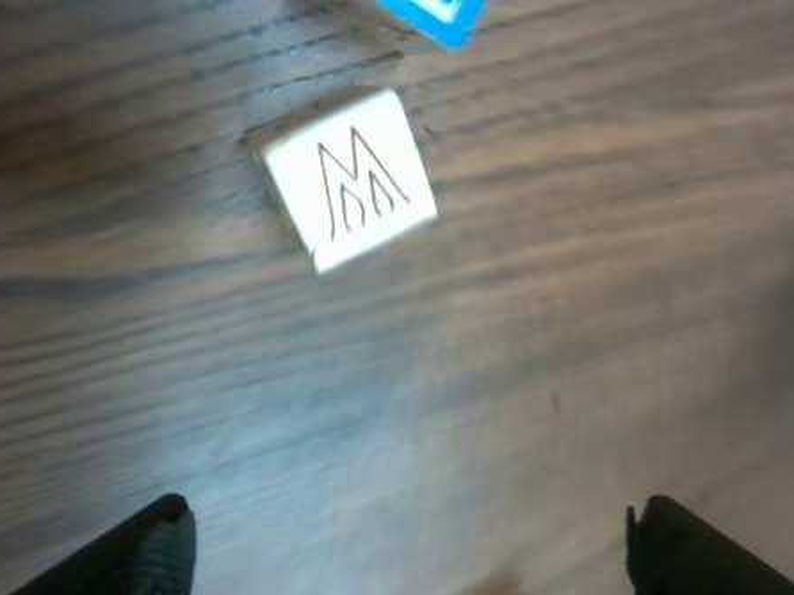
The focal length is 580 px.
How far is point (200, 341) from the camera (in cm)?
15.9
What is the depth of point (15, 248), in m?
0.135
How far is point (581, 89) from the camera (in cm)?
17.2
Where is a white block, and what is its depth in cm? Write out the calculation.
Position in the image: (339, 157)
Edge pixels: (281, 206), (415, 144)
Size in the image = √((415 - 281)² + (206 - 144)²) = 148 px
Physical size ≈ 3.3 cm
Distance from the camera = focal length × physical size / size in the image = 580 × 3.3 / 148 = 12.9 cm
